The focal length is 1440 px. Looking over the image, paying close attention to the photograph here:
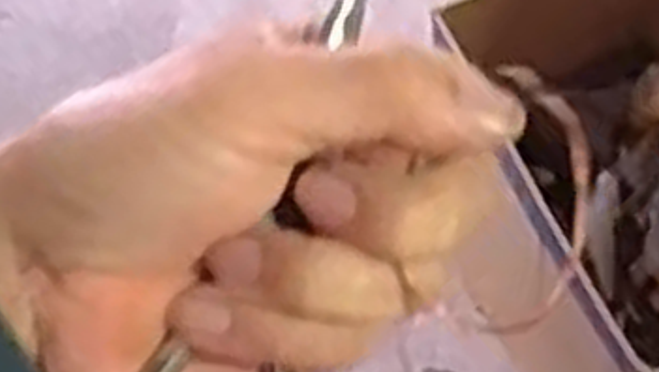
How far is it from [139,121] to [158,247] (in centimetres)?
2.8

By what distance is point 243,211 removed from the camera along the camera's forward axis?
322 mm

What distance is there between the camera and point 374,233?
318 millimetres

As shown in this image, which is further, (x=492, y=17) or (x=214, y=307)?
(x=492, y=17)

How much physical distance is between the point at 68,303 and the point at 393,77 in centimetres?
8.9

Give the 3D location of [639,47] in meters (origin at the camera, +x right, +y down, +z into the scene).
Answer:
(0.262, -0.117, 1.214)

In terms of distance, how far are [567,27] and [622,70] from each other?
0.075 m

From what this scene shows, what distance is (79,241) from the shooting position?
1.039 ft

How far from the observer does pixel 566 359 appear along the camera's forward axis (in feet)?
3.946

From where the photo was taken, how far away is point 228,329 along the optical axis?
12.89 inches

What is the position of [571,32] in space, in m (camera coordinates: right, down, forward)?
(0.199, -0.125, 1.176)

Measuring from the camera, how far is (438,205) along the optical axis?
0.317 m

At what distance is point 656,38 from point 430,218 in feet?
3.065

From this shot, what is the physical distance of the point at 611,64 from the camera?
1213 millimetres

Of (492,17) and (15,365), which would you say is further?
(492,17)

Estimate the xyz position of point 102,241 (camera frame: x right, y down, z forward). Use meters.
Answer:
(-0.050, 0.012, 0.316)

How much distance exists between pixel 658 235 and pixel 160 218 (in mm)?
847

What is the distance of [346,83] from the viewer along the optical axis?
1.013ft

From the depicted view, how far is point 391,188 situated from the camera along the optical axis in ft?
1.037
